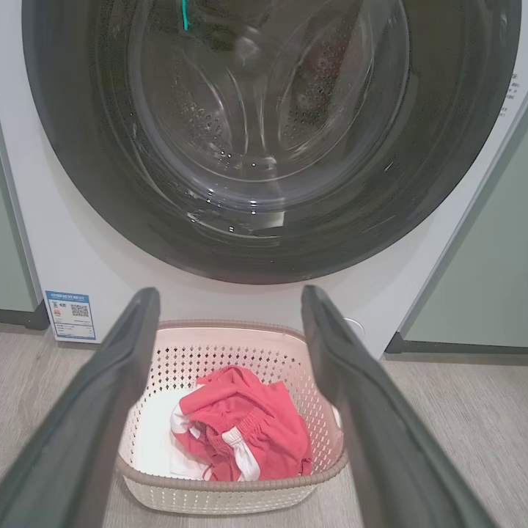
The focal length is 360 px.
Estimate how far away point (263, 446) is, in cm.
43.8
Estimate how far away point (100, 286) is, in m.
0.562
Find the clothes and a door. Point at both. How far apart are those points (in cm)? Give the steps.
Clothes: at (248, 429), depth ≈ 43.3 cm
Door: at (270, 138), depth ≈ 46.1 cm
Difference across the image ≈ 36.3 cm
Depth difference = 46.1 - 43.3 = 2.8 cm
Distance = √(difference across the image² + depth difference²) = √(36.3² + 2.8²) = 36.4 cm
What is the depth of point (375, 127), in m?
0.421
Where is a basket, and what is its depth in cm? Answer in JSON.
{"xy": [226, 495], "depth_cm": 40.6}
